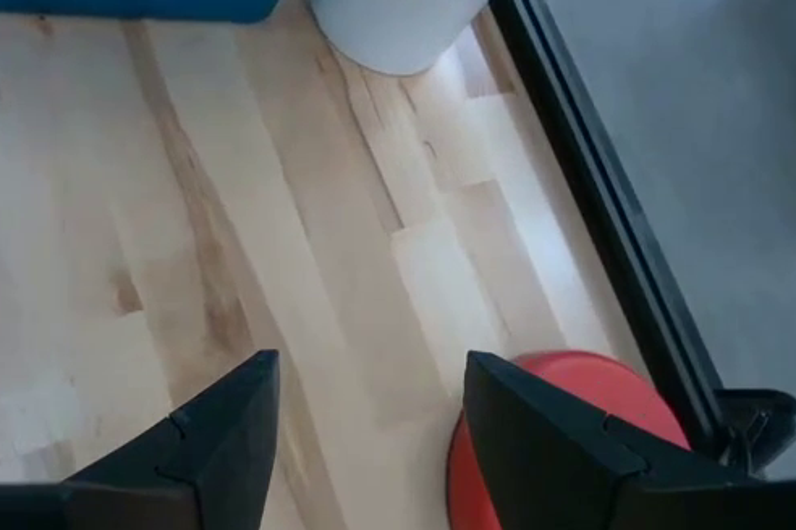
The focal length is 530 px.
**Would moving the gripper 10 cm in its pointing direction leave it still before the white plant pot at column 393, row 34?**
yes

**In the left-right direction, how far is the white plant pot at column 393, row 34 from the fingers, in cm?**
Approximately 2.3 cm to the right.

